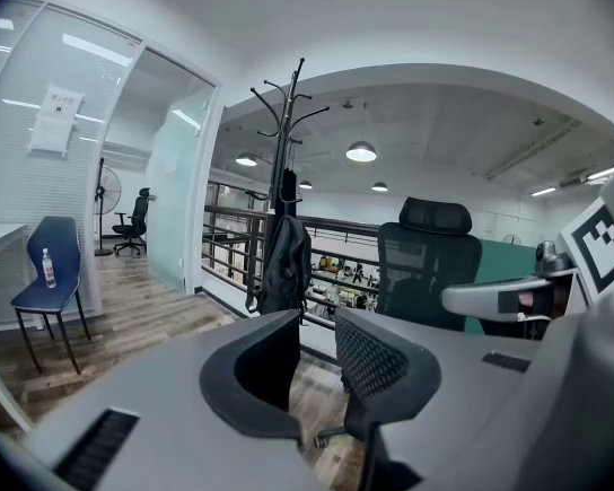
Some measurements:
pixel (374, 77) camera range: 33.6 inches
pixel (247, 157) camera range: 141.3 inches
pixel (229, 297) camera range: 64.7 inches
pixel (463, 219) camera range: 23.5 inches
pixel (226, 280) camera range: 69.6 inches
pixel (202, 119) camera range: 53.3 inches
